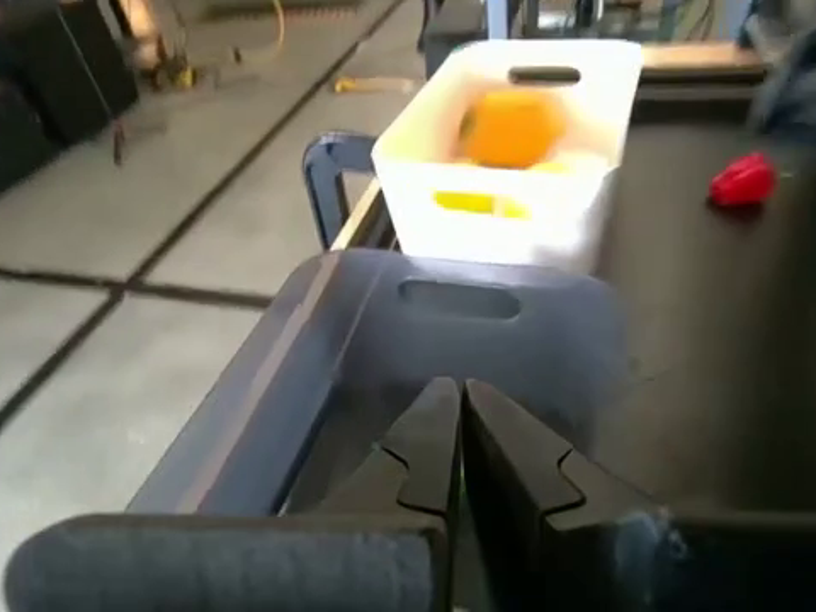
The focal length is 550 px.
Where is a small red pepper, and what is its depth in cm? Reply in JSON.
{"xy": [740, 187], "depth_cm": 36.0}
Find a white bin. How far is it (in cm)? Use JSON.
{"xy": [543, 237], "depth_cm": 31.1}
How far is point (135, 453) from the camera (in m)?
1.326
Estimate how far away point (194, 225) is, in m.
2.085
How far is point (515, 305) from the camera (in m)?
0.237
